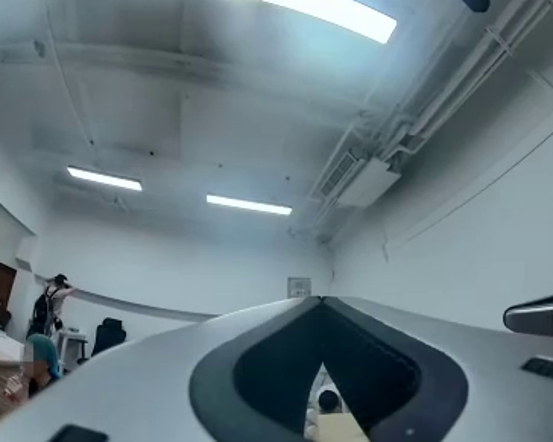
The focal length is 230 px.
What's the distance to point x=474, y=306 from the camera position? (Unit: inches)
It's roughly 62.1 inches from the lens.
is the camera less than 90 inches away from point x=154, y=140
nope
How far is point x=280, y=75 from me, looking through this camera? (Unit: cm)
Its depth is about 217.9 centimeters.
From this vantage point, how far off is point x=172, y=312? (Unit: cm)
389.6 centimeters, roughly.
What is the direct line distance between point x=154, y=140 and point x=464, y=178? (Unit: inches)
It's about 156.5 inches.
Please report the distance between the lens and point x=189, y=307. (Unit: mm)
It's about 3962 millimeters away.
